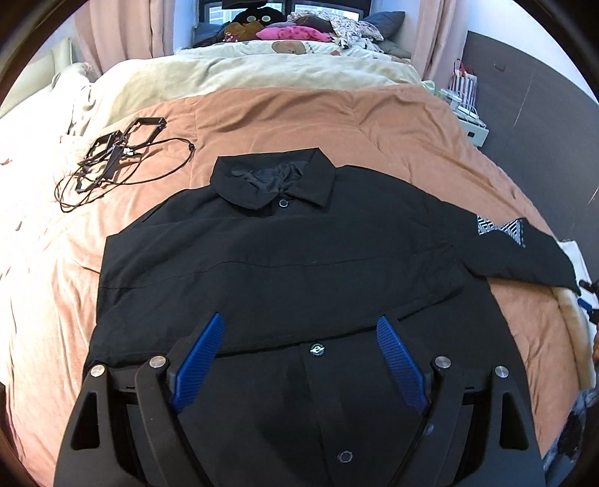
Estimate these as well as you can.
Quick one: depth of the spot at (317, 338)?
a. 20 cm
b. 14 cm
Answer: a
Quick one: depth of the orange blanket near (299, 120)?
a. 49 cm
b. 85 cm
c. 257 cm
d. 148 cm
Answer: a
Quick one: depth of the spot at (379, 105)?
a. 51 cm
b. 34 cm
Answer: a
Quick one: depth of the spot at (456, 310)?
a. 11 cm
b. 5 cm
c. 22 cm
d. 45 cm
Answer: c
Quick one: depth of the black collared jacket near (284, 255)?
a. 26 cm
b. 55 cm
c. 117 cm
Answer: a
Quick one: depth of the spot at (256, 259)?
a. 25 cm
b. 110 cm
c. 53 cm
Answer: a
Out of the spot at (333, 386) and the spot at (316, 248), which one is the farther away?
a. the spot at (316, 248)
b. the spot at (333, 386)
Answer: a
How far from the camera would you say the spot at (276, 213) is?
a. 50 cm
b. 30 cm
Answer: b
